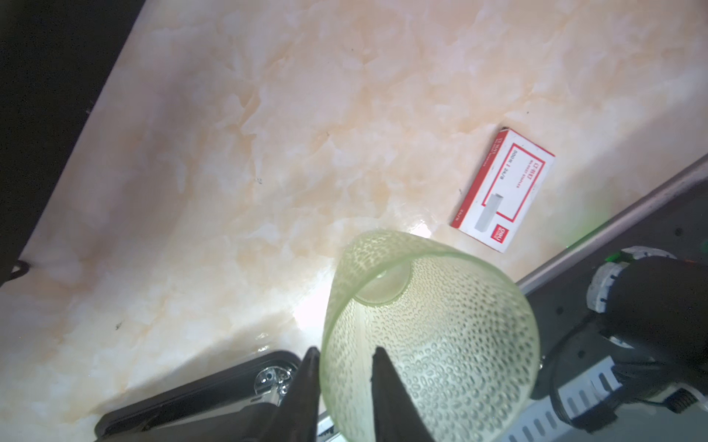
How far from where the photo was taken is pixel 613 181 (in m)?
0.186

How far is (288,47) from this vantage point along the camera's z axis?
0.157 m

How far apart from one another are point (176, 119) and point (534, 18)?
0.244 metres

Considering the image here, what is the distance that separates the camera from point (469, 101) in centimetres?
17.0

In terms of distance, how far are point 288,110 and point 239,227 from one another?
3.21 inches

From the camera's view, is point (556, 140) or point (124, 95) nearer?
point (124, 95)

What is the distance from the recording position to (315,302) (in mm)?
183

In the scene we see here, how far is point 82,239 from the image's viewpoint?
0.541ft

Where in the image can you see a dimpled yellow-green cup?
[440, 333]

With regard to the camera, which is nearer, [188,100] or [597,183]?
[188,100]

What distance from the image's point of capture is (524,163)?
17.3 cm

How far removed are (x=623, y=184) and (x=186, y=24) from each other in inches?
12.66

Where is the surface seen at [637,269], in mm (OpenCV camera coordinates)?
(193, 30, 163)

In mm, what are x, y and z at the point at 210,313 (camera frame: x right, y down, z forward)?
(-97, 63, 178)

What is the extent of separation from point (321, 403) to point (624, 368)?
23.1 centimetres

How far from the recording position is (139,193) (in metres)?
0.163

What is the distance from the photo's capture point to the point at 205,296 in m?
0.176
